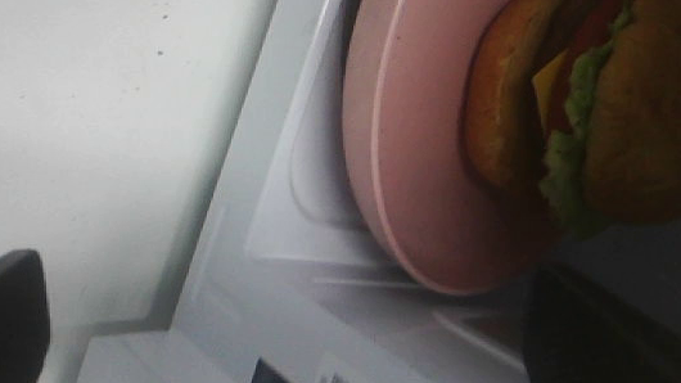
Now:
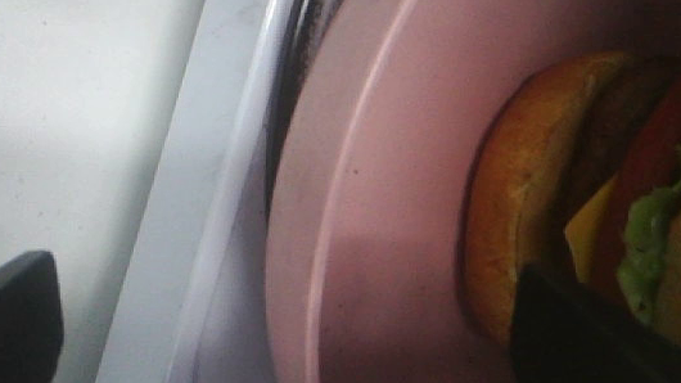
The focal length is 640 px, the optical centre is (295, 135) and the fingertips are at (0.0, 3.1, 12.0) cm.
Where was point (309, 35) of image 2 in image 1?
out of view
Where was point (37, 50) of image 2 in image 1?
out of view
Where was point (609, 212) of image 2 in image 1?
[562, 68]
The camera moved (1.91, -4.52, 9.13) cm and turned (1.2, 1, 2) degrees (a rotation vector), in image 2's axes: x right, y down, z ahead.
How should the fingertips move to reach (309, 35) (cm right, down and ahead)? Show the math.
Match in image 1: out of view, so can't triangulate
Depth ≈ 15.3 cm
Right of the camera = (x - centre x) × depth / focal length = (309 - 295) × 15.3 / 640 = 0.3 cm
Down from the camera = (y - centre y) × depth / focal length = (35 - 135) × 15.3 / 640 = -2.4 cm
Offset = (right, down, depth) - fingertips = (0.3, -2.4, 15.3) - (0.0, 3.1, 12.0) = (0.3, -5.5, 3.3) cm
Between the fingers? no
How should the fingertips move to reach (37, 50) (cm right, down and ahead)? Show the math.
Match in image 1: out of view, so can't triangulate
Depth ≈ 16.0 cm
Right of the camera = (x - centre x) × depth / focal length = (37 - 295) × 16.0 / 640 = -6.5 cm
Down from the camera = (y - centre y) × depth / focal length = (50 - 135) × 16.0 / 640 = -2.1 cm
Offset = (right, down, depth) - fingertips = (-6.5, -2.1, 16.0) - (0.0, 3.1, 12.0) = (-6.5, -5.2, 4.0) cm
Between the fingers? no
